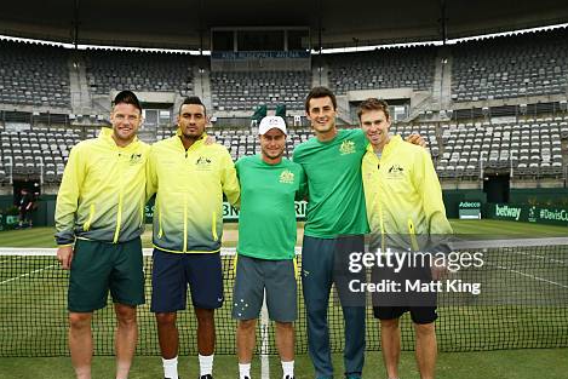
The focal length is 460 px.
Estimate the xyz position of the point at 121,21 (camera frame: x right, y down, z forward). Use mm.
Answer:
(-14534, -15068, 40724)

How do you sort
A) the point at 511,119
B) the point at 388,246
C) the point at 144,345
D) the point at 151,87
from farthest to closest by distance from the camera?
the point at 151,87
the point at 511,119
the point at 144,345
the point at 388,246

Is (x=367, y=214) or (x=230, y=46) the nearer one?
(x=367, y=214)

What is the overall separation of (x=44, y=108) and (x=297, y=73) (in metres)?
22.2

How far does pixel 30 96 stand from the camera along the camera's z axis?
36784 millimetres

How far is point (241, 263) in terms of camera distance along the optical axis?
4.30 m

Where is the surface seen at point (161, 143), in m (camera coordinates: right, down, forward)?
(-1.18, -0.44, 4.41)

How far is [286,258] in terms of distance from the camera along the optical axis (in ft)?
14.0

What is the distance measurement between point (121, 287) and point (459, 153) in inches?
1239

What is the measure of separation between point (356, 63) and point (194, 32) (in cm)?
1559

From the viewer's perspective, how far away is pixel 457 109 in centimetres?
3800

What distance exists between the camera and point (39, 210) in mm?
24344

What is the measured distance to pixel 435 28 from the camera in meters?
42.9

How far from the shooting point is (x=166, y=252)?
4228 mm

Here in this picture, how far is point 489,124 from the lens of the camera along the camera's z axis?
113 feet

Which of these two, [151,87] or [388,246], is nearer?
[388,246]

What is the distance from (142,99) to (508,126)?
96.4 ft

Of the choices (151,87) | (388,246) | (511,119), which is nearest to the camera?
(388,246)

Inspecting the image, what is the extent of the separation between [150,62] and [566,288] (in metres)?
41.0

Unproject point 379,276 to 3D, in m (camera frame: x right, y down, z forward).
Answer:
(0.85, 0.77, 4.13)

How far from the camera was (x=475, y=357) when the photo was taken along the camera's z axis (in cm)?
544

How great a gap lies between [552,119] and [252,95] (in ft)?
77.6

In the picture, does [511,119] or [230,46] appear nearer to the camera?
[511,119]
